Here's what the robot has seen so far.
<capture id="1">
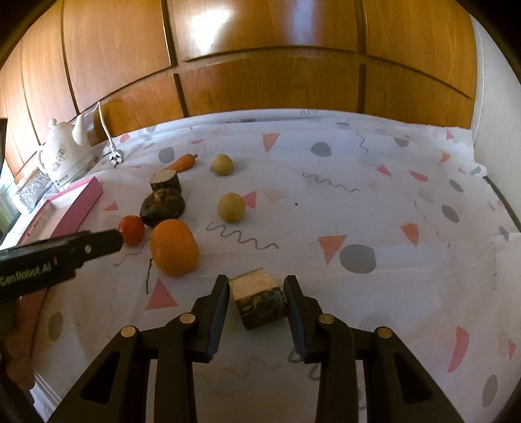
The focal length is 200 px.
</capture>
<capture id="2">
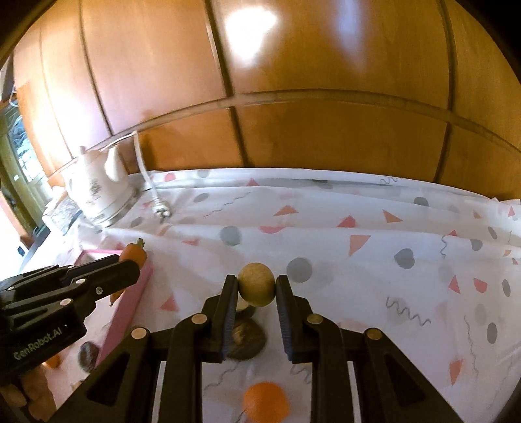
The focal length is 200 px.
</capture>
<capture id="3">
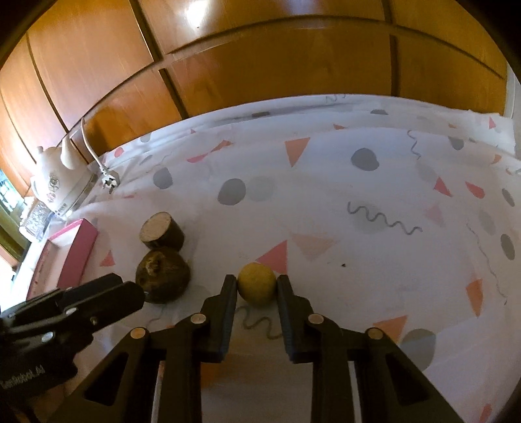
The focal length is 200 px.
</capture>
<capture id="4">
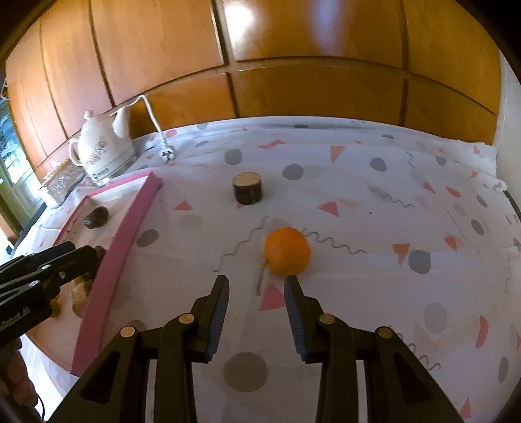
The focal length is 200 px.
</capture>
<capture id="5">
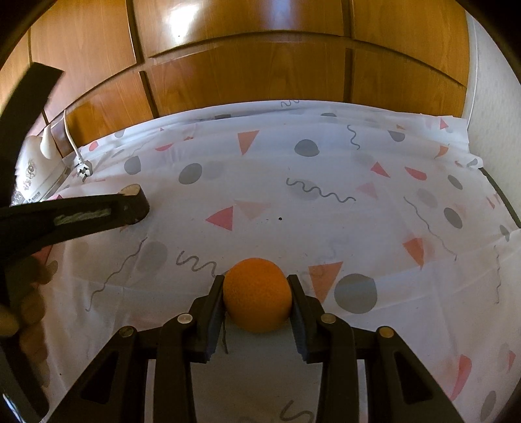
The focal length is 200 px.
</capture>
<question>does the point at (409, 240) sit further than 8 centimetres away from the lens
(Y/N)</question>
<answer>Y</answer>
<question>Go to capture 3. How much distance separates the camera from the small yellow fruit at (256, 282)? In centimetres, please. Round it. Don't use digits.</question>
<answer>Eleven centimetres</answer>
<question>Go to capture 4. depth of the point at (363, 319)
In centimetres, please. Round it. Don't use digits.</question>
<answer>Thirteen centimetres</answer>
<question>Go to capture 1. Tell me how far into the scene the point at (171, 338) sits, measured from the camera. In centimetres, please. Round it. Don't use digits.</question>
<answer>Six centimetres</answer>
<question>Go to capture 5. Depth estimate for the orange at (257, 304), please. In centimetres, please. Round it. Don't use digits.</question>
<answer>Nine centimetres</answer>
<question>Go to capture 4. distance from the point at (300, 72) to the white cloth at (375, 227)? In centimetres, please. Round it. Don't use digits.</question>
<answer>Thirty-four centimetres</answer>
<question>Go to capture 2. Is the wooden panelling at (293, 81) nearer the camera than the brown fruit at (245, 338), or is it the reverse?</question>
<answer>The brown fruit</answer>
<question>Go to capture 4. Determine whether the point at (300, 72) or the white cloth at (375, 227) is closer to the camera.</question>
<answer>The white cloth at (375, 227)</answer>
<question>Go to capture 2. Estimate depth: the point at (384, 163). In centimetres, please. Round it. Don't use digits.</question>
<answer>Twenty-eight centimetres</answer>
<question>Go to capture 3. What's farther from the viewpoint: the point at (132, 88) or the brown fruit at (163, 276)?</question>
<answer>The point at (132, 88)</answer>
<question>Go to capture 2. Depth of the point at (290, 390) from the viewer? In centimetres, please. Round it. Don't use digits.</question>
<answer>Thirteen centimetres</answer>
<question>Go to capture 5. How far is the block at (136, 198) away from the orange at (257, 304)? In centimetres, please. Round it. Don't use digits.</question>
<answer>Fifteen centimetres</answer>
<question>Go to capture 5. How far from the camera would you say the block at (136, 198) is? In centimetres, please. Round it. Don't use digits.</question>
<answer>Sixteen centimetres</answer>
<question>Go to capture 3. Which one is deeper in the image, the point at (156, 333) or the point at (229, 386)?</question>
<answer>The point at (229, 386)</answer>
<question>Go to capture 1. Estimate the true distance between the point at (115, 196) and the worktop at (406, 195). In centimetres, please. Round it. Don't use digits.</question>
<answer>Thirty-seven centimetres</answer>
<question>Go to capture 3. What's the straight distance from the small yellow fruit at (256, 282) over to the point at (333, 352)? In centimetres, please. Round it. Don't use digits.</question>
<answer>Six centimetres</answer>
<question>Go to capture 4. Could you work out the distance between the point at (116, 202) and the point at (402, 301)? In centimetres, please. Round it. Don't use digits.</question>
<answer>Forty-one centimetres</answer>
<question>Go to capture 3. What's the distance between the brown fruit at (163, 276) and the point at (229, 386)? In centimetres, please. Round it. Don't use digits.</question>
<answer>Eight centimetres</answer>
